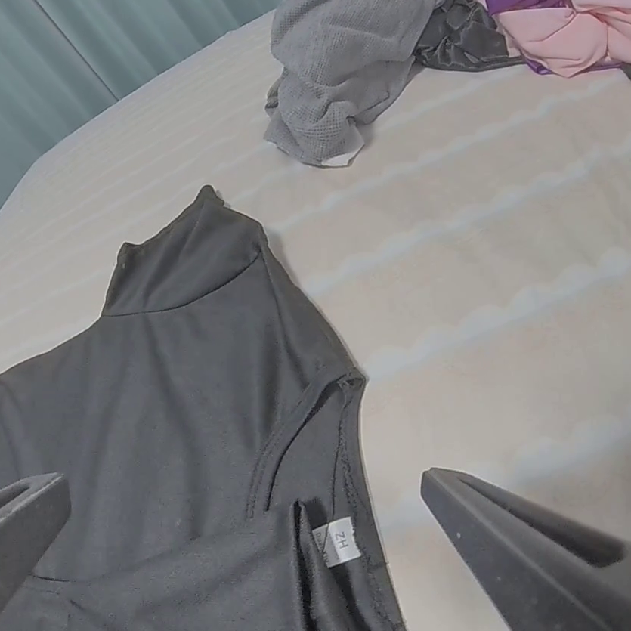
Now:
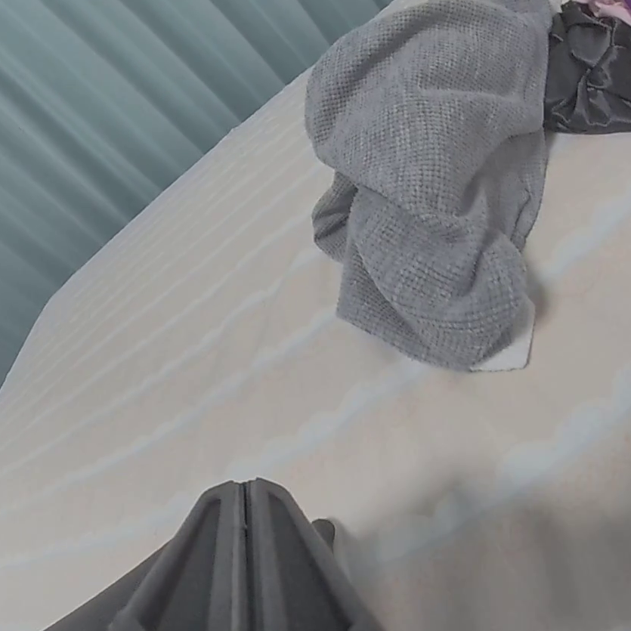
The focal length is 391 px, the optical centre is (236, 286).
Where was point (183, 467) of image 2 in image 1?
[160, 225]
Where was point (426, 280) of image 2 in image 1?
[303, 113]
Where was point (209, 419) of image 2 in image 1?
[180, 201]
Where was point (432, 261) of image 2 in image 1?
[307, 104]
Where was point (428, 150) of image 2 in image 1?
[319, 54]
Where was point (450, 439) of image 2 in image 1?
[304, 192]
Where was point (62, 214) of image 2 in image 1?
[57, 84]
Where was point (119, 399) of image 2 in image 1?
[114, 204]
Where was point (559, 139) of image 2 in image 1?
[423, 70]
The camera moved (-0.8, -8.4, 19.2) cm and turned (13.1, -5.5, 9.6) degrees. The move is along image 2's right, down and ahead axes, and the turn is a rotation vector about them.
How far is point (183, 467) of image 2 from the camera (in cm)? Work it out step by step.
Match in image 1: (160, 225)
Lens distortion: too large to triangulate
Depth ≈ 26.3 cm
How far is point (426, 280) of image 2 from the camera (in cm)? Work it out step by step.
Match in image 1: (303, 113)
Lens distortion: too large to triangulate
Depth ≈ 15.6 cm
